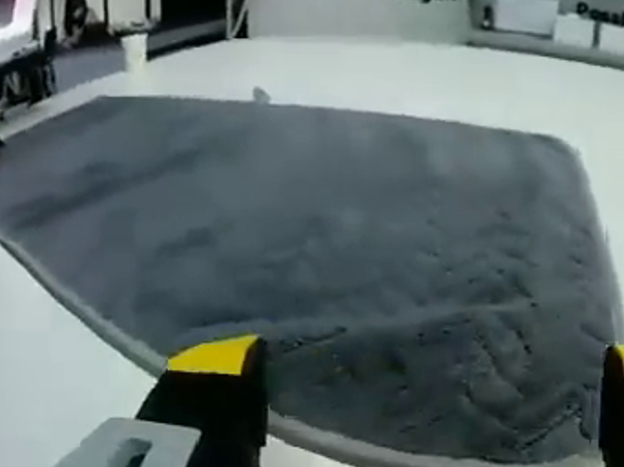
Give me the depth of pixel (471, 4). 209.0 centimetres, roughly.
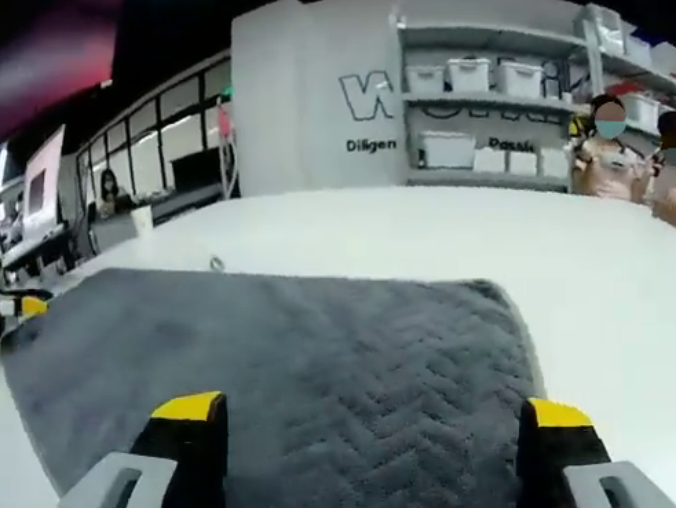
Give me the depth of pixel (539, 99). 143.0 centimetres, roughly.
